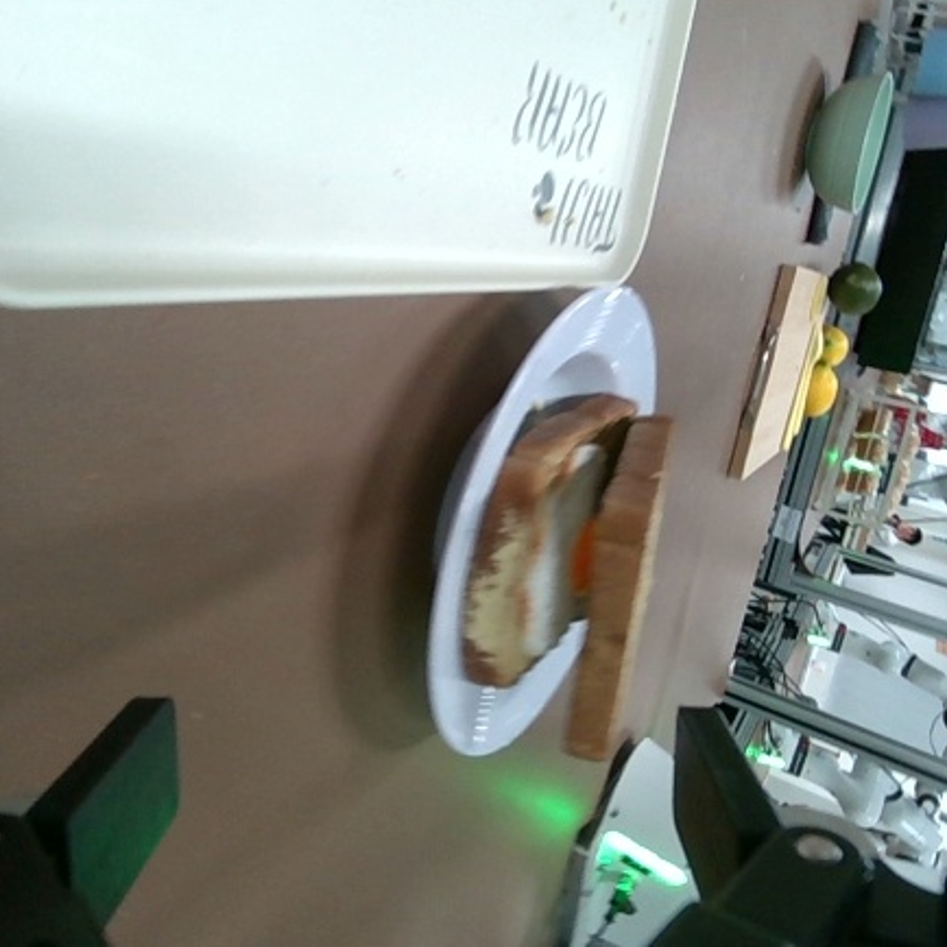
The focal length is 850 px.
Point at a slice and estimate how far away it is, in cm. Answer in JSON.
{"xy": [631, 511], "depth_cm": 30.9}
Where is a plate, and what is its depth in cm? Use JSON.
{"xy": [596, 348], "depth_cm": 37.7}
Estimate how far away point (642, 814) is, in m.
0.802
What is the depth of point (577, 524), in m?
0.349
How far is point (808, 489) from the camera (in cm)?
194.7
